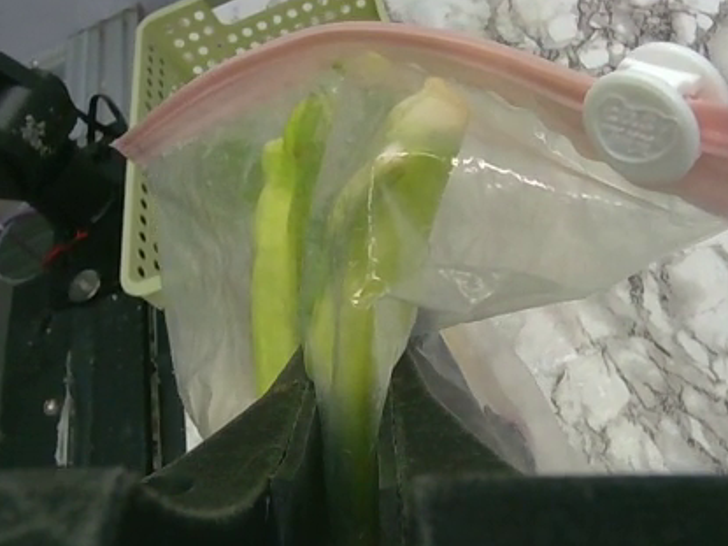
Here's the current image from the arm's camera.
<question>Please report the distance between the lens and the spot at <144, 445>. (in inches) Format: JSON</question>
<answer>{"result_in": 18.8}</answer>
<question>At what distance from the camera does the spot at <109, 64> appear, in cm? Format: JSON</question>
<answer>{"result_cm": 74.0}</answer>
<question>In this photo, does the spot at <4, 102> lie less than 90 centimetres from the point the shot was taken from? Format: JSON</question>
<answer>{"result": true}</answer>
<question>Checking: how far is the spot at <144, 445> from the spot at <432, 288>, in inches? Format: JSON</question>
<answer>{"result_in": 15.7}</answer>
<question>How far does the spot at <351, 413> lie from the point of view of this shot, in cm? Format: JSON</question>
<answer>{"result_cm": 11.4}</answer>
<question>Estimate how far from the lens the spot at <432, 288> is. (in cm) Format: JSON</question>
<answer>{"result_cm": 13.2}</answer>
